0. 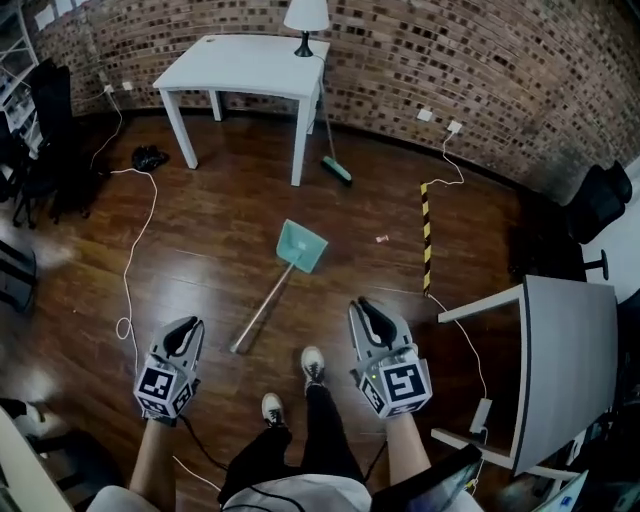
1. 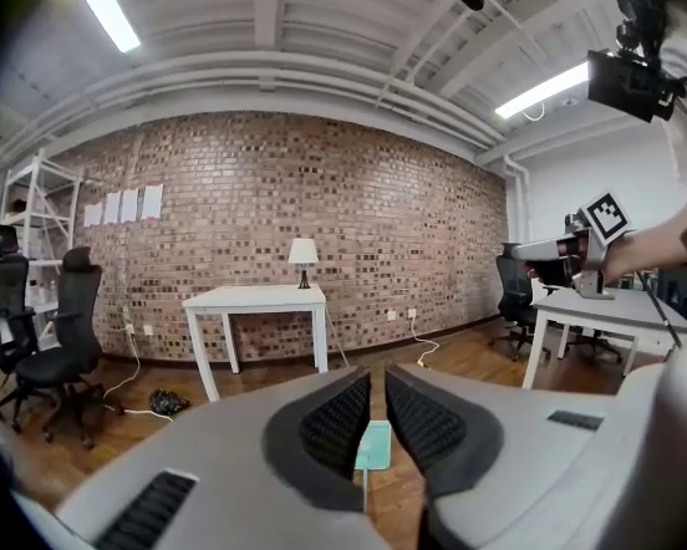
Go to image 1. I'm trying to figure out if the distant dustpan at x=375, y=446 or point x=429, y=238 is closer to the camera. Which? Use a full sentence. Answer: Of the two, the distant dustpan at x=375, y=446 and point x=429, y=238, the one nearest the camera is the distant dustpan at x=375, y=446.
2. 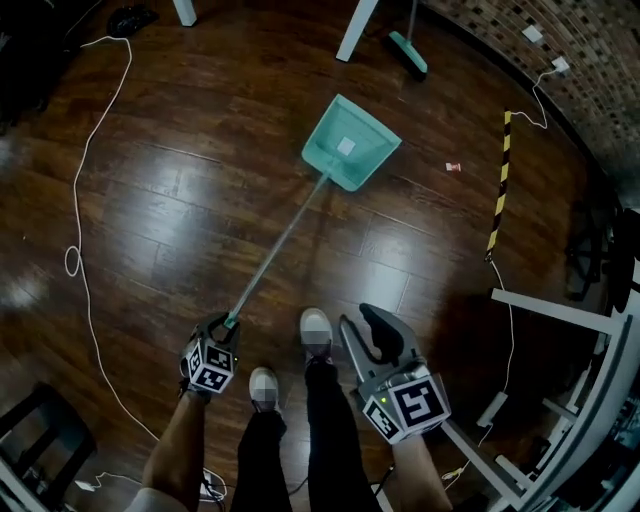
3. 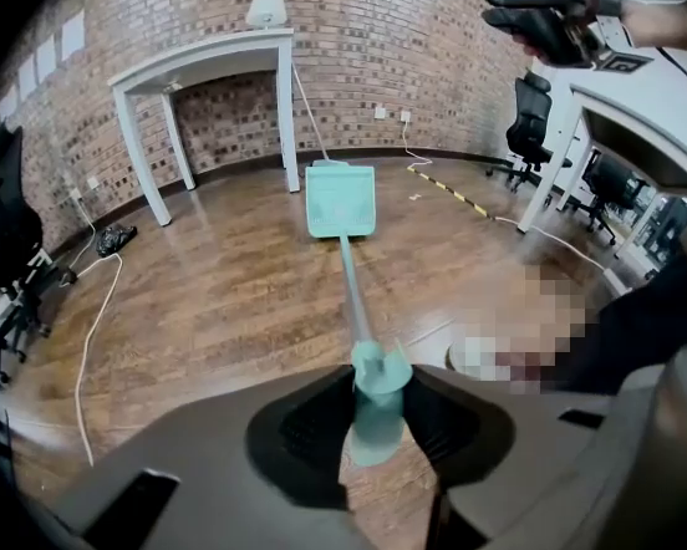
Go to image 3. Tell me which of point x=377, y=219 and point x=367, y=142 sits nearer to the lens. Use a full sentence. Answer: Looking at point x=377, y=219 and point x=367, y=142, the camera sits closer to point x=377, y=219.
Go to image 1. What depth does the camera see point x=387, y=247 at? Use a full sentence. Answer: The scene depth at point x=387, y=247 is 176 centimeters.
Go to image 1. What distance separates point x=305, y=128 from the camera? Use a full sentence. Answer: The distance between the camera and point x=305, y=128 comes out to 146 centimeters.
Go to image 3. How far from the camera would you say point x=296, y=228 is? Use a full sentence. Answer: Point x=296, y=228 lies at roughly 70 centimeters from the camera.
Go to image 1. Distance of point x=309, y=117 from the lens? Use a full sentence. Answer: The distance between the lens and point x=309, y=117 is 145 centimeters.
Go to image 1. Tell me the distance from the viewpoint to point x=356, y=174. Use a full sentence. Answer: Point x=356, y=174 is at a depth of 162 centimeters.
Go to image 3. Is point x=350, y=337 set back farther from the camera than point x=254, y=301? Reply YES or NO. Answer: NO
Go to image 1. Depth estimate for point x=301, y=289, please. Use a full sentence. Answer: Point x=301, y=289 has a depth from the camera of 134 centimeters.
